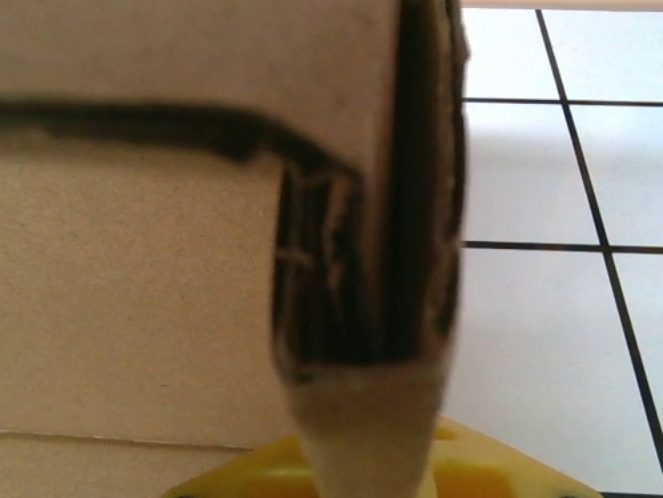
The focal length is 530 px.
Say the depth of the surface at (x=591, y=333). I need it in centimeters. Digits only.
19.3
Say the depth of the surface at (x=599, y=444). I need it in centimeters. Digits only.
16.9
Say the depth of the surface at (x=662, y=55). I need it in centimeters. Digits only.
29.8
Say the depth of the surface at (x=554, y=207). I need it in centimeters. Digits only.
23.2
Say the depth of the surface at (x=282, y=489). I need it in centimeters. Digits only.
7.1
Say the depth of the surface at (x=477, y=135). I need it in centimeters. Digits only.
26.5
